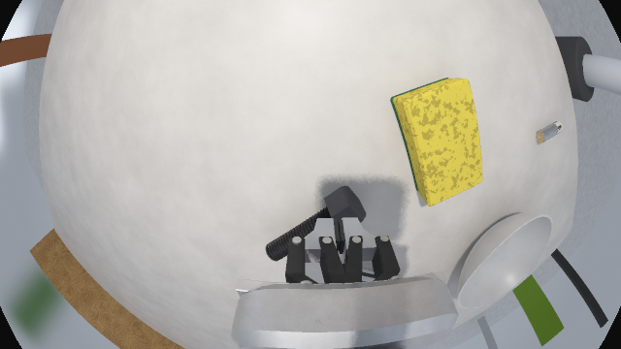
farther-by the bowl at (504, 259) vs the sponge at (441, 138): 3.0 inches
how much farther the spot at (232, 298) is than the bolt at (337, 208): 4.6 inches
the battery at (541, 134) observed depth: 4.8 inches
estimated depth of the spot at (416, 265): 8.4 inches
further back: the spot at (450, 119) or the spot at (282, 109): the spot at (282, 109)
